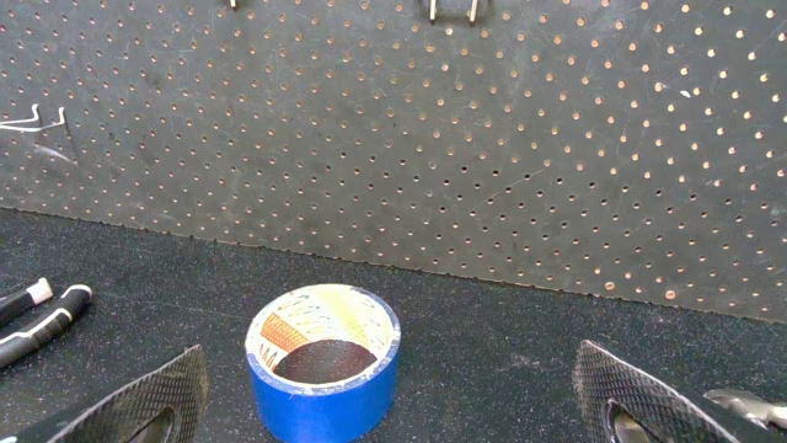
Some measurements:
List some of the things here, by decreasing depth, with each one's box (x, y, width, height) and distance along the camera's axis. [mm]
- black pliers handle: [0, 278, 92, 91], 302 mm
- silver metal tool: [703, 389, 84, 40], 258 mm
- blue tape roll: [246, 284, 155, 158], 215 mm

